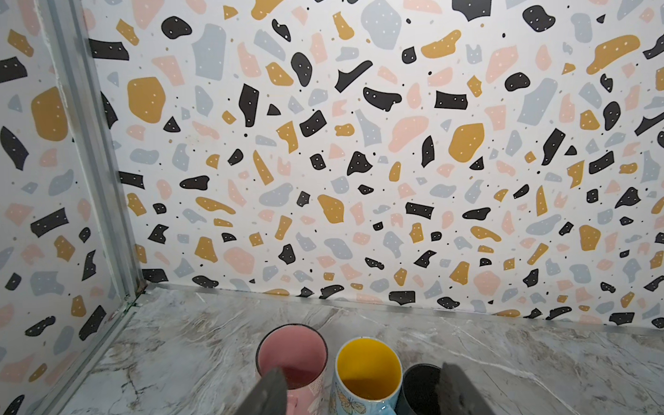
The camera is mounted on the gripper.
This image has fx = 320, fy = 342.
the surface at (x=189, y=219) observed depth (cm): 60.1
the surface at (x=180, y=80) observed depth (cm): 49.1
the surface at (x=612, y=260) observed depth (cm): 59.0
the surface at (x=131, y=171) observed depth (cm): 56.2
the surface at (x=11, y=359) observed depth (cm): 45.4
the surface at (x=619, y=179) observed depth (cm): 51.8
